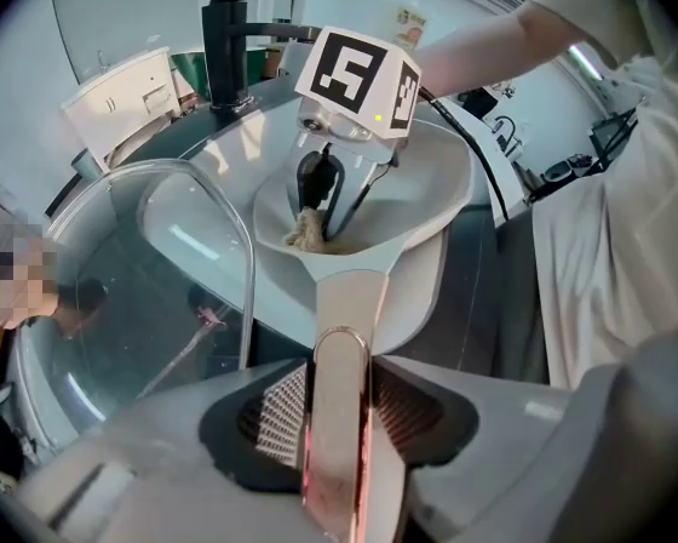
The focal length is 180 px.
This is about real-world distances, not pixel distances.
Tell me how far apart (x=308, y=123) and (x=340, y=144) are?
3.5 centimetres

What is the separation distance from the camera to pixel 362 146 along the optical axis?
14.0 centimetres

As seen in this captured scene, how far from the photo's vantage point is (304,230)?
0.186 metres

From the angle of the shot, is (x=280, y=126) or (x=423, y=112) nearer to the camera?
(x=280, y=126)

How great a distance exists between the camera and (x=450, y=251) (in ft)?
0.583

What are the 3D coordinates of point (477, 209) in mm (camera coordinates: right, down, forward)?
(195, -86, 213)

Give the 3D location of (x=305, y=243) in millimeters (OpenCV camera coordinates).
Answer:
(-34, -29, 185)

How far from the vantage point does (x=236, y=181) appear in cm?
22.5

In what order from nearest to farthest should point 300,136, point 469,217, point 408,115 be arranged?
1. point 408,115
2. point 300,136
3. point 469,217

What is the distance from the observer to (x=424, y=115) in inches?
12.88

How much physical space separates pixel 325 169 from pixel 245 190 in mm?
142

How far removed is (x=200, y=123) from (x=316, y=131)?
7.18 inches

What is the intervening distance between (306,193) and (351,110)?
0.100 m

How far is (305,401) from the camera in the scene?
0.304ft

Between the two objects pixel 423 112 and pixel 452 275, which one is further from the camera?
pixel 423 112

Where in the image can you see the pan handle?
(340, 315)

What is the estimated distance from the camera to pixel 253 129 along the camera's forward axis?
0.206 metres

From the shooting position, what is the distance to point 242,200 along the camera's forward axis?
242 mm
